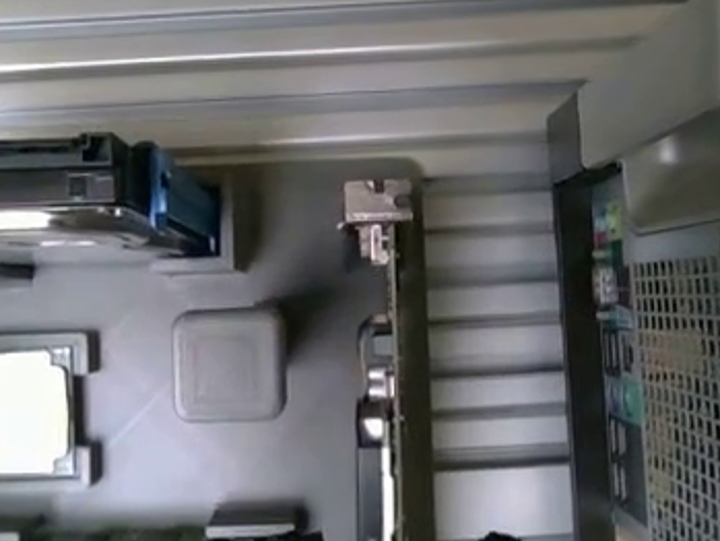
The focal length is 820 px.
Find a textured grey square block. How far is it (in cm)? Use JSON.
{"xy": [227, 349], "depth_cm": 21.1}
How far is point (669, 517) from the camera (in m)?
0.28
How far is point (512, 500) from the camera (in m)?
0.35
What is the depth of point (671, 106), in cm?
22.5
